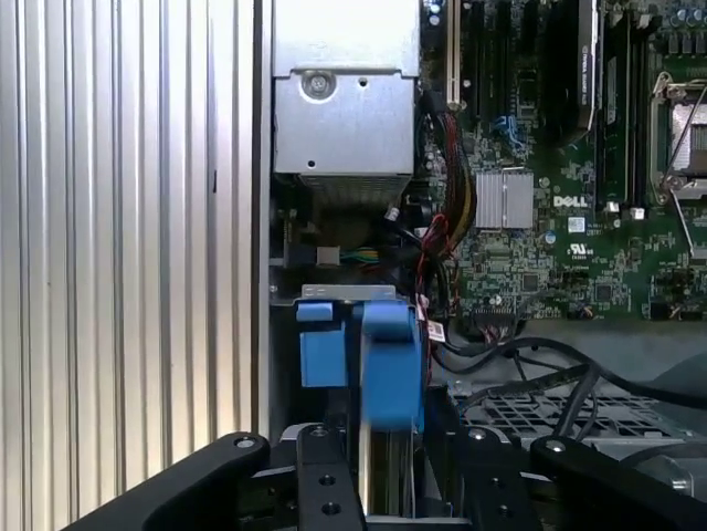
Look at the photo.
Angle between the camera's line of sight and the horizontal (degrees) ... 89 deg
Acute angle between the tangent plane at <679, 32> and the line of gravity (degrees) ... 89 deg
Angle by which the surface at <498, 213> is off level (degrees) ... 3 deg
